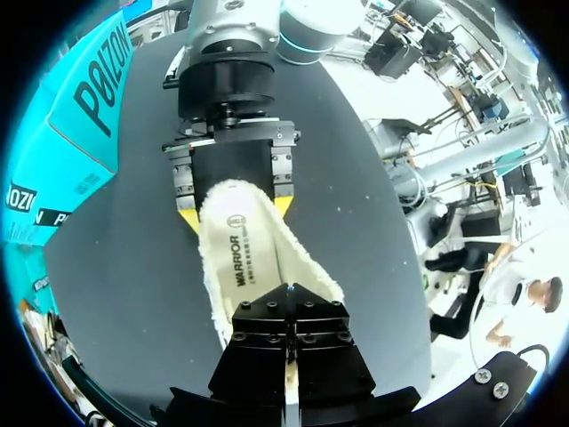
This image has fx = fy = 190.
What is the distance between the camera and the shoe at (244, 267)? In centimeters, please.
Around 17.6 cm.

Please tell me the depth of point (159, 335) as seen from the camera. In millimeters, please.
Around 161 mm.

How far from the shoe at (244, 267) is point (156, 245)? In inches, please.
Around 4.5 in.

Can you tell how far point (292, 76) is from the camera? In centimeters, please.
Around 26.0 cm.

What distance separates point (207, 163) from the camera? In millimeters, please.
Around 207 mm.

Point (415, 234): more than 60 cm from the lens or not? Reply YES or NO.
YES.

